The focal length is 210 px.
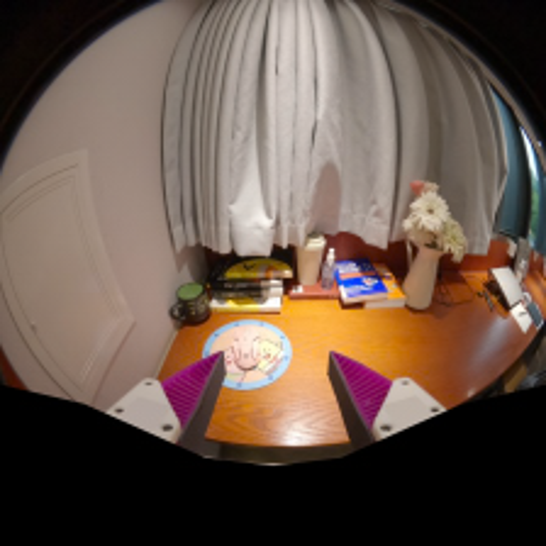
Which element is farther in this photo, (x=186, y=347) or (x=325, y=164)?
(x=186, y=347)

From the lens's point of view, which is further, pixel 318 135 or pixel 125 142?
pixel 318 135

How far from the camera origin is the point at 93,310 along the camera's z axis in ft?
0.823

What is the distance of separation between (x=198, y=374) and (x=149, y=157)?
489 millimetres

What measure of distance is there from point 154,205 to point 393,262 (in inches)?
32.94

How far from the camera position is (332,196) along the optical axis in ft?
1.819

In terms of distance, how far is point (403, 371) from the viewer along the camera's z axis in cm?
40.2

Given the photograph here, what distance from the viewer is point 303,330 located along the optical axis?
556mm

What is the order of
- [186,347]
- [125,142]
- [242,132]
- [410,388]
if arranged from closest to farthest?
1. [410,388]
2. [125,142]
3. [242,132]
4. [186,347]

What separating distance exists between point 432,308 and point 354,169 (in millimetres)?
534

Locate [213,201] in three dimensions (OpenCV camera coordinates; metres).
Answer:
(-0.144, -0.170, 0.477)

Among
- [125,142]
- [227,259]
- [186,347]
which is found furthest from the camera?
[227,259]

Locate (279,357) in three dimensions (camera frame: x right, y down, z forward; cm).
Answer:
(1.3, 20.2, 48.2)

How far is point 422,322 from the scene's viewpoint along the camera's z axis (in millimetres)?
525

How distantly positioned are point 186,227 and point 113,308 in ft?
1.066

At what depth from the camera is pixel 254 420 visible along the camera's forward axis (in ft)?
1.132

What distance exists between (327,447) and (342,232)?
654 mm

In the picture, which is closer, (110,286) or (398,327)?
(110,286)

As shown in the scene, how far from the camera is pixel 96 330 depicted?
0.824 feet

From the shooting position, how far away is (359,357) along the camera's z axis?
463mm

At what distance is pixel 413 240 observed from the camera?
488mm

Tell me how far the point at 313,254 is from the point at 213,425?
1.689ft

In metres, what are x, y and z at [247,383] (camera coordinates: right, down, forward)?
(-0.057, 0.245, 0.421)
